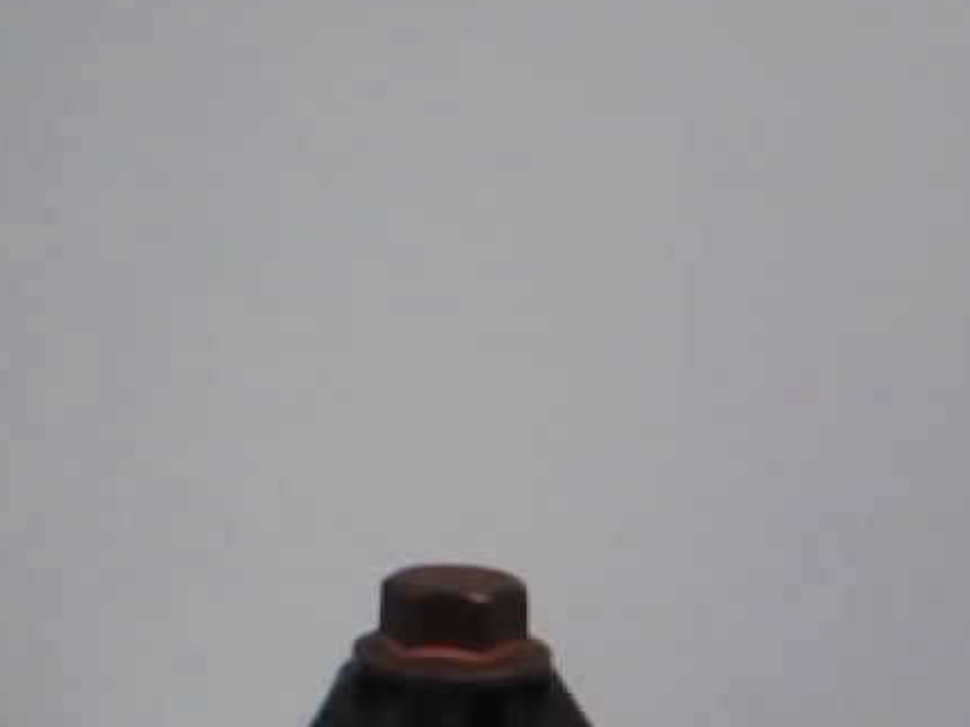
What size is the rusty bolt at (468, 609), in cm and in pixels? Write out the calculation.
Actual span ≈ 1.5 cm
Edge pixels: (381, 609), (527, 609)
Apparent span = 527 - 381 = 146 px
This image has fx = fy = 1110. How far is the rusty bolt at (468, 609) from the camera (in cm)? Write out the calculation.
Distance from the camera = focal length · actual span / apparent span = 1110 · 1.5 / 146 = 11.4 cm
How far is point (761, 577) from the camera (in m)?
0.666
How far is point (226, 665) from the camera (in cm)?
76.5
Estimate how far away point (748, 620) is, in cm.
67.1
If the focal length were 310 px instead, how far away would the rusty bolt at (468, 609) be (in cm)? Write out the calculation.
Distance from the camera = focal length · actual span / apparent span = 310 · 1.5 / 146 = 3.2 cm
